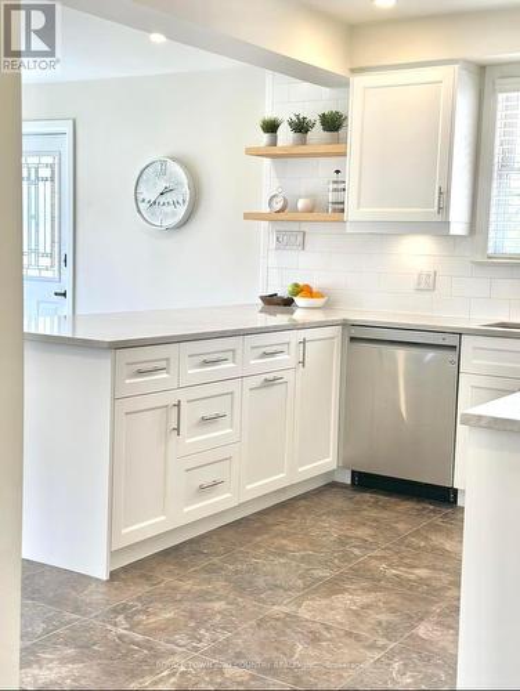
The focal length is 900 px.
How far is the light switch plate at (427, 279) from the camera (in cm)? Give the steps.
Edge pixels: (415, 281), (436, 281)
True size ~ 11.6 cm
Size in pixels = 436 - 415 = 21 px
Depth = focal length * true size / size in pixels = 900 * 11.6 / 21 = 497.1 cm
